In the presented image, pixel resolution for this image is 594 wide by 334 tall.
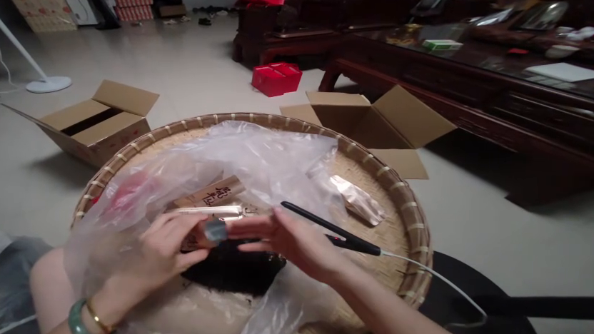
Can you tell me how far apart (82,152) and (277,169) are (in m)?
0.835

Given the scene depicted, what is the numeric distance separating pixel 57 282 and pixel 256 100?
5.188ft

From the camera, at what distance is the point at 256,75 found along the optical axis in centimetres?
163.6

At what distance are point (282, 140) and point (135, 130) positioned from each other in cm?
65.3

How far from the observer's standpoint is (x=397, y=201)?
0.576m

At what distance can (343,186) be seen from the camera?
58.0 cm

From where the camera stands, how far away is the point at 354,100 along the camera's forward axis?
1.204 metres

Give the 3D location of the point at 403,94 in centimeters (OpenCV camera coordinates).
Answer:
(41.4, -40.5, 107.0)

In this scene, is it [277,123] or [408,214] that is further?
[277,123]

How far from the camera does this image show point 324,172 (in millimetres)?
561

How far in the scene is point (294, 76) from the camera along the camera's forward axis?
5.512 feet

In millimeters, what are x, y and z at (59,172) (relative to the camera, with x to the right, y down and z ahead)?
(-1205, 60, 851)

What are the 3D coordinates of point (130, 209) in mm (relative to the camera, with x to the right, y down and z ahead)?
(-250, 92, 296)

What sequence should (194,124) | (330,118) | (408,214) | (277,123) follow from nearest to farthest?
(408,214)
(194,124)
(277,123)
(330,118)

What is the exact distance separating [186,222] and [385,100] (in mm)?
1107

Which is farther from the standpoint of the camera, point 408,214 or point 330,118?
point 330,118

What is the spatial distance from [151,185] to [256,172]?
0.714ft

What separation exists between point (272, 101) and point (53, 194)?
1493 millimetres

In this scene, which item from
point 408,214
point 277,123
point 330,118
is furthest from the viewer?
point 330,118

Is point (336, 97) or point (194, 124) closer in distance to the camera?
point (194, 124)

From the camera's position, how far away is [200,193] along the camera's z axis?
446 mm

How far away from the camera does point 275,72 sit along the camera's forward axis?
1.609 m

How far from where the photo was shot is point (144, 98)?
2.633ft
